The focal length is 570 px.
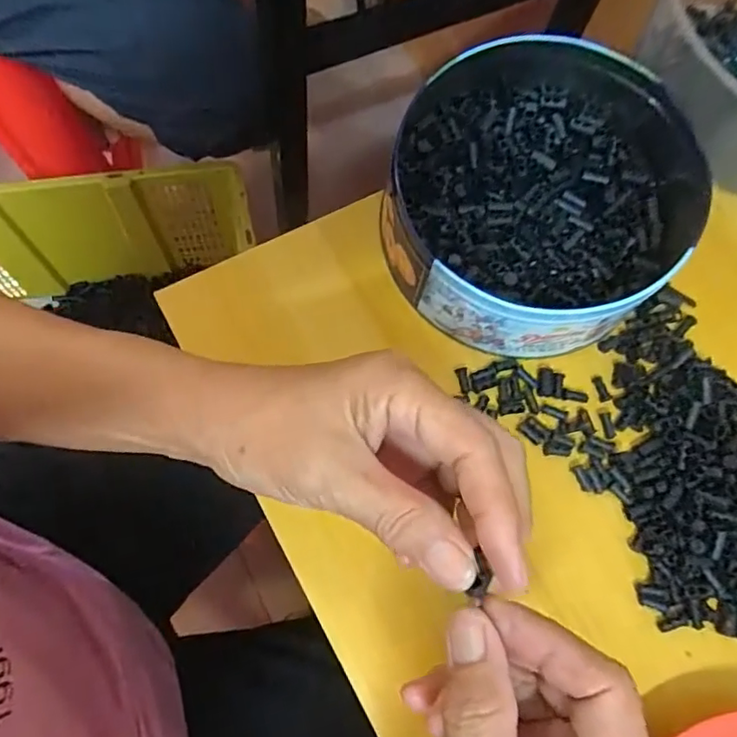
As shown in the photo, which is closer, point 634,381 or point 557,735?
point 557,735

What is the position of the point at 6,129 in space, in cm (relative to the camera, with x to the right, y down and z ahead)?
(-41.1, -27.1, 64.6)

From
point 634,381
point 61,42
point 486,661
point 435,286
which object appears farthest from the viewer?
point 61,42

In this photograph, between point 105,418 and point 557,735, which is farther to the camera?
point 105,418

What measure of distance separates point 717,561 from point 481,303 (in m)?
0.20

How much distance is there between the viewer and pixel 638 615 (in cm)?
33.4

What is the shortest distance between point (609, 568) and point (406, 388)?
221 mm

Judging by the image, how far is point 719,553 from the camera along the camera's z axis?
0.33 m

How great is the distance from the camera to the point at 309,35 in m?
0.49

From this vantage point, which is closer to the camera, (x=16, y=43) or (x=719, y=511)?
(x=719, y=511)

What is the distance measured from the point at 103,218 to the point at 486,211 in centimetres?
56.5

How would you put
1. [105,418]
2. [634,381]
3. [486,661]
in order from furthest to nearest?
[634,381] → [105,418] → [486,661]

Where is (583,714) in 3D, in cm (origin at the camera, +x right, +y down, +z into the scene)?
(6.8, 10.9, 17.9)

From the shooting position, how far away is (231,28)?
0.48 m

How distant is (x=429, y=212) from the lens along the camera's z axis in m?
0.36

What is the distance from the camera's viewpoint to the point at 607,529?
34.6 cm

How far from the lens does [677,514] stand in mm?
336

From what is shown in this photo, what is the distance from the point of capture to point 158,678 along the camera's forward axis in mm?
371

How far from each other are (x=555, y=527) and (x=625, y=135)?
10.56 inches

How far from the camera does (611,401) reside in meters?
0.37

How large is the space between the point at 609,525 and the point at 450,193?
9.07 inches

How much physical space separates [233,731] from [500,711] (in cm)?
34.4

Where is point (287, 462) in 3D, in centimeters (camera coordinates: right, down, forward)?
(-2.9, 3.3, 20.1)
